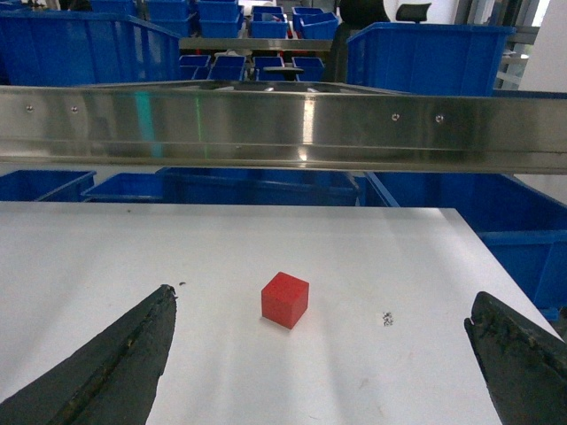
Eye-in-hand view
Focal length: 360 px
(1) left or right of the gripper, the magnetic block?
Solution: left
(2) End effector frame, image vertical: up or down toward the magnetic block?
Solution: down
